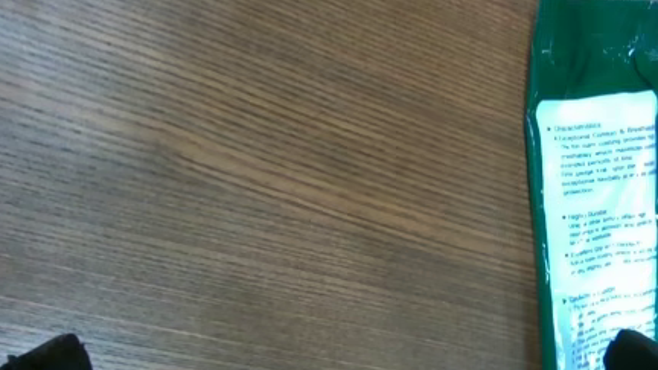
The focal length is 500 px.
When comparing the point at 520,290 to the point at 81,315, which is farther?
the point at 520,290

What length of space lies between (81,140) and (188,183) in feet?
0.13

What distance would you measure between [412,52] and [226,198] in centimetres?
9.0

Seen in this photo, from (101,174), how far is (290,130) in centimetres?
6.8

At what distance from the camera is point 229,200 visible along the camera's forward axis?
183mm

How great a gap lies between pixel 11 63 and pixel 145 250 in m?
0.08

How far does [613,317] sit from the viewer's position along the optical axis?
0.653 feet

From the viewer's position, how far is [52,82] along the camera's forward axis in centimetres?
17.2

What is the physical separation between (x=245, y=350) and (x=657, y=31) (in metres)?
0.21

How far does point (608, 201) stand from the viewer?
0.636ft

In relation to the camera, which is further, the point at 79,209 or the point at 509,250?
the point at 509,250

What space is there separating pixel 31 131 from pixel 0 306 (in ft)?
0.20

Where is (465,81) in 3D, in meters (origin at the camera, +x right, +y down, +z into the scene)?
(0.054, -0.041, 0.195)

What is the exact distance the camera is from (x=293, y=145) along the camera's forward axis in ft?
0.61

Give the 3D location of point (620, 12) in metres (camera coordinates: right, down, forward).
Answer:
(0.120, -0.071, 0.198)

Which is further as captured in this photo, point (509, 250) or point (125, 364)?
point (509, 250)

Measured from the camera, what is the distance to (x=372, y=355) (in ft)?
0.64

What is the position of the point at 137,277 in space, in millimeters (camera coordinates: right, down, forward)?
(-69, 34, 180)

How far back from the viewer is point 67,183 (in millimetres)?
175

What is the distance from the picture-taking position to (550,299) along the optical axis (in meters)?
0.19

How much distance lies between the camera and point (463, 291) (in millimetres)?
200
